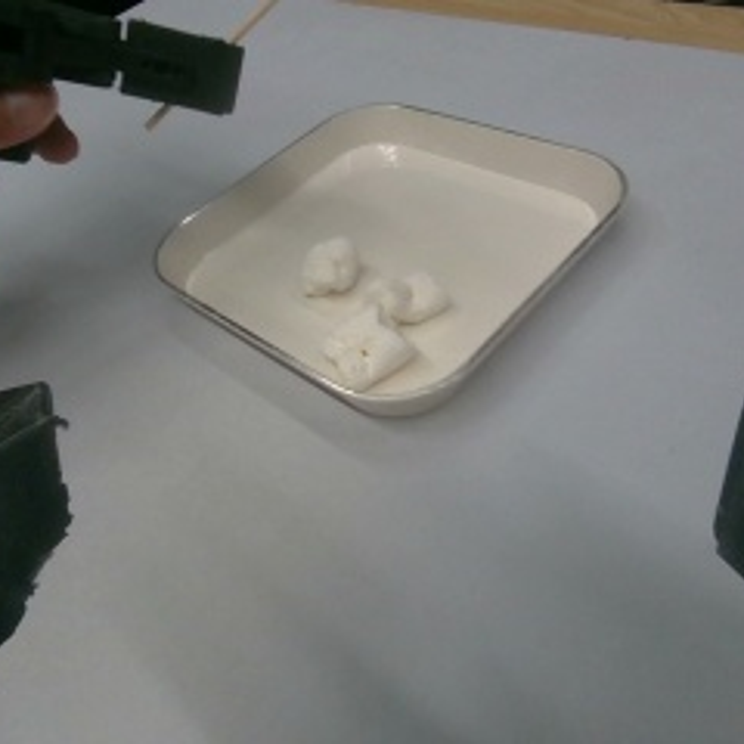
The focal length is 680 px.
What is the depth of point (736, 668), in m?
0.155
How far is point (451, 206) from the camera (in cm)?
29.2
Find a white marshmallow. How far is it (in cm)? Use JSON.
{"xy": [330, 271], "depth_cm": 26.1}
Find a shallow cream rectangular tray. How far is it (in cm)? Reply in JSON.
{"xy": [466, 203], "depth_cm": 29.1}
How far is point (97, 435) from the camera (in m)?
0.245
